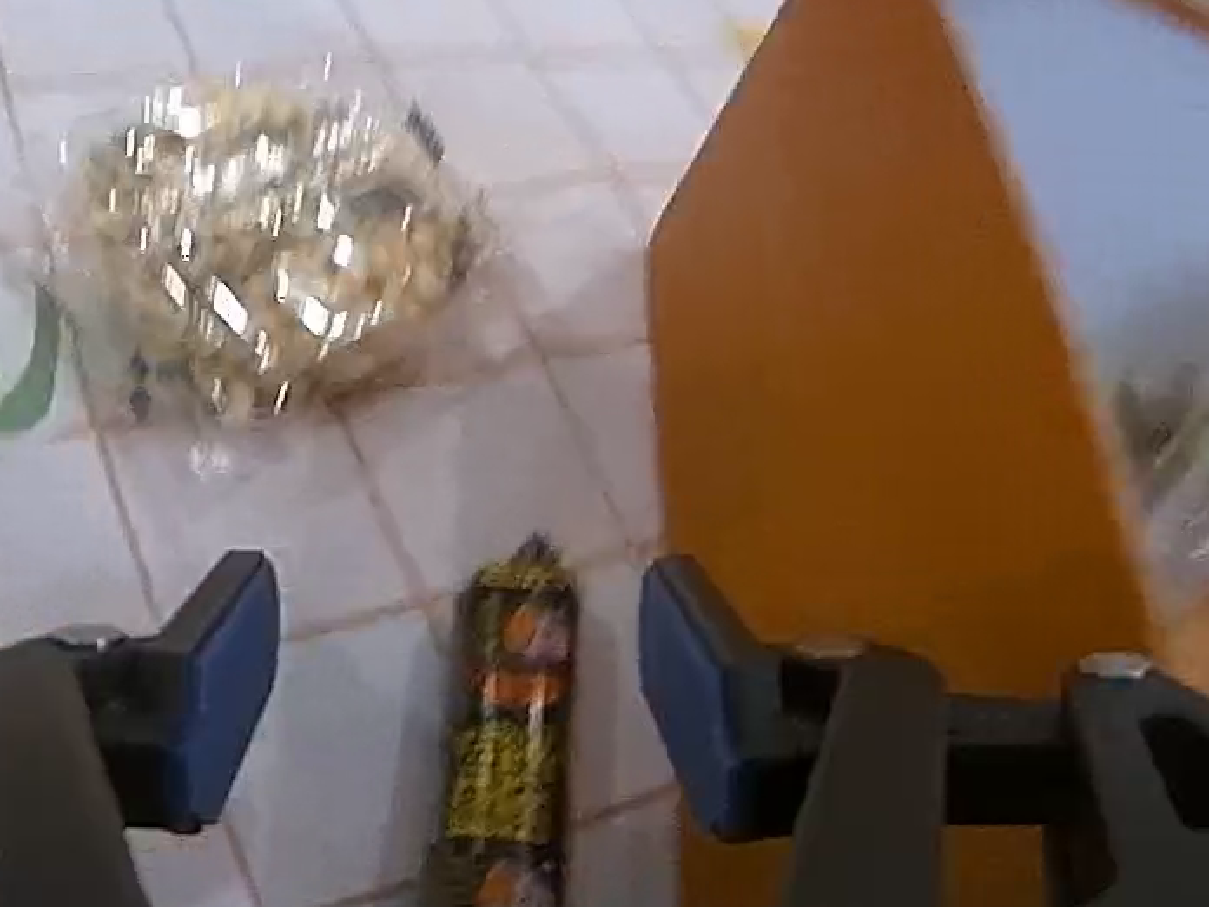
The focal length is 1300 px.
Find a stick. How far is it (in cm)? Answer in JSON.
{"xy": [509, 737], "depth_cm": 19.9}
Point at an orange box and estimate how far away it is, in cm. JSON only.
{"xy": [852, 320], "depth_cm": 20.9}
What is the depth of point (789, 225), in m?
0.243
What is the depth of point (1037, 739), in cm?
8.4
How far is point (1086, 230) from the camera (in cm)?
31.0
